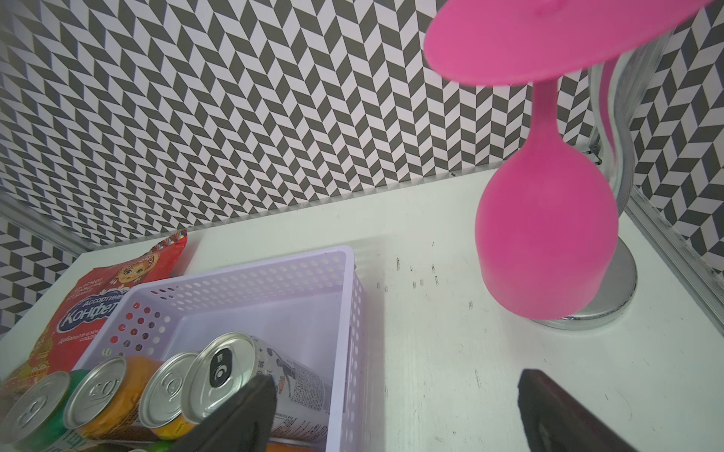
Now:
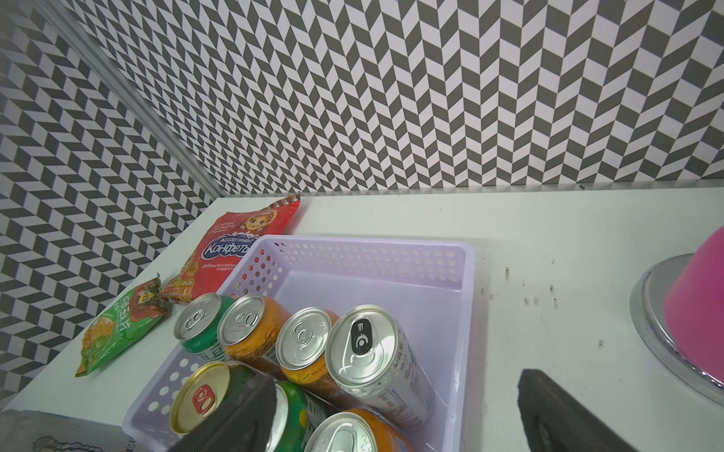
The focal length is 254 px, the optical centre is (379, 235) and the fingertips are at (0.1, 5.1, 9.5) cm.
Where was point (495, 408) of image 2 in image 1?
[394, 389]
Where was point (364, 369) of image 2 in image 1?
[220, 400]
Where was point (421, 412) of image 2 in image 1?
[320, 418]
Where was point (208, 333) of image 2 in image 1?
[53, 422]
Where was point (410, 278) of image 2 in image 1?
[310, 290]
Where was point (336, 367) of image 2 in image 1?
[194, 407]
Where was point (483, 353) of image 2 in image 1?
[382, 342]
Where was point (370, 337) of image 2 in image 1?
[230, 365]
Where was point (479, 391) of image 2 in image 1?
[380, 378]
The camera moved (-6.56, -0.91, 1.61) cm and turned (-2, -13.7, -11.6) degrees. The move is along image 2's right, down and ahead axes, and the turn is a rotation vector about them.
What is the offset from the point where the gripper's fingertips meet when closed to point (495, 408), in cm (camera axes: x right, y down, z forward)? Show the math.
Match in image 1: (394, 389)
Lens distortion: small
Corrected for the turn = (394, 389) rotated by (2, 13.7, 11.6) degrees = (424, 387)
Shift in x = 424 − 495 = -71 px
Pixels from centre = 424 − 379 = 45 px
Depth = (focal length × move right − pixels from centre × move ahead) / shift = (254 × (-6.56) − 45 × 1.61) / (-71) = (-1666.24 − 72.45) / (-71) = -1738.69 / (-71) = 24.5 cm
Right of the camera ≈ 11.2 cm
Down from the camera ≈ 15.6 cm
Offset = (right, down, depth) − fingertips = (11.2, 15.6, 24.5) − (0.1, 5.1, 9.5) = (11.1, 10.5, 15.0) cm
Between the fingers? no
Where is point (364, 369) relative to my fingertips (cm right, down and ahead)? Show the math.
Match in image 1: (220, 400)
Lens distortion: small
Corrected for the turn = (220, 400) rotated by (2, 13.7, 11.6) degrees = (273, 345)
Shift in x = 273 − 364 = -91 px
Pixels from centre = 273 − 379 = -106 px
Depth = (focal length × move right − pixels from centre × move ahead) / shift = (254 × (-6.56) − (-106) × 1.61) / (-91) = (-1666.24 − (-170.66)) / (-91) = -1495.58 / (-91) = 16.4 cm
Right of the camera ≈ -1.0 cm
Down from the camera ≈ 8.2 cm
Offset = (right, down, depth) − fingertips = (-1.0, 8.2, 16.4) − (0.1, 5.1, 9.5) = (-1.1, 3.1, 6.9) cm
Between the fingers? no
